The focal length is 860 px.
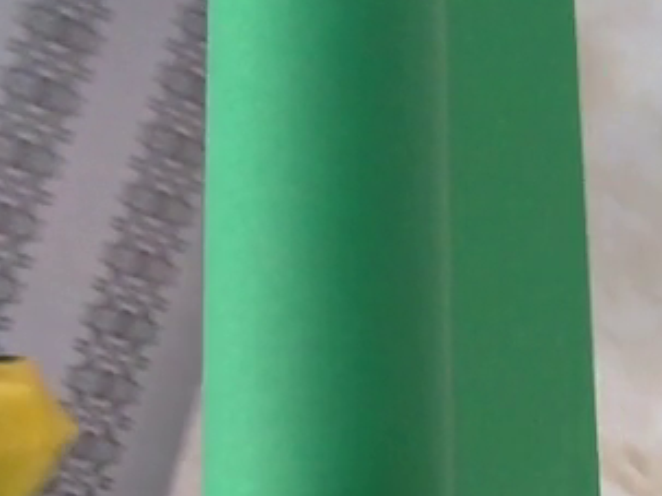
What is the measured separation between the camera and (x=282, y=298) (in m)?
0.064

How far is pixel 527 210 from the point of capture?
0.132 m

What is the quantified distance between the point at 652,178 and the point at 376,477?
1.167ft

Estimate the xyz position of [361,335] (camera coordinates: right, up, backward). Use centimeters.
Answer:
(0.2, -0.7, -6.3)

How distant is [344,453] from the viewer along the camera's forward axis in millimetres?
61

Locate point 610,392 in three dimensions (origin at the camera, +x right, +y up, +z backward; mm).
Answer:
(119, -61, -362)

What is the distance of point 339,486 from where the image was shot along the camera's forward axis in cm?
6.0

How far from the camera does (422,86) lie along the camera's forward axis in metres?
0.073

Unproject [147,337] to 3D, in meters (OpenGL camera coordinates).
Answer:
(-0.171, -0.084, -0.795)

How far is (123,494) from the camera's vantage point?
2.550 feet

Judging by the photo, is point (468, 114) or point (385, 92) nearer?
point (385, 92)

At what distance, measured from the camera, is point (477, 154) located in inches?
5.21

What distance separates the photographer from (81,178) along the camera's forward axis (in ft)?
2.558

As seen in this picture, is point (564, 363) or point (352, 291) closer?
point (352, 291)

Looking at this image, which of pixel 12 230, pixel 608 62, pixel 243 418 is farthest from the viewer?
pixel 12 230

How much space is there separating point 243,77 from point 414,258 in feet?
0.065

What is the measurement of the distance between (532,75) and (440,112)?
69 millimetres

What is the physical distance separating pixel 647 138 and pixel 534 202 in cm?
29.0

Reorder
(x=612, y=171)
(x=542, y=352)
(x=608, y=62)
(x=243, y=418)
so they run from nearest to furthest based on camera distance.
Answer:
(x=243, y=418) < (x=542, y=352) < (x=612, y=171) < (x=608, y=62)

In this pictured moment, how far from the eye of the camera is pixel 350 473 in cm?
6.0

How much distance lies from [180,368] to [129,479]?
113 millimetres

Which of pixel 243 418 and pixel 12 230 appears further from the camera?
pixel 12 230
